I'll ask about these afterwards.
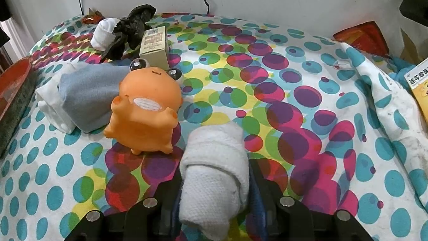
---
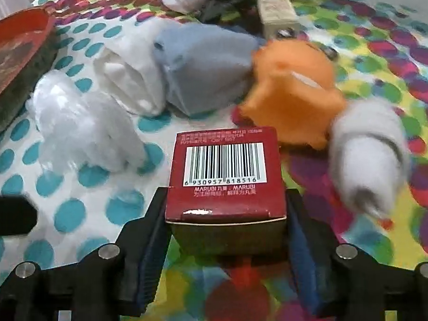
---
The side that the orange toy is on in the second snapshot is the right.
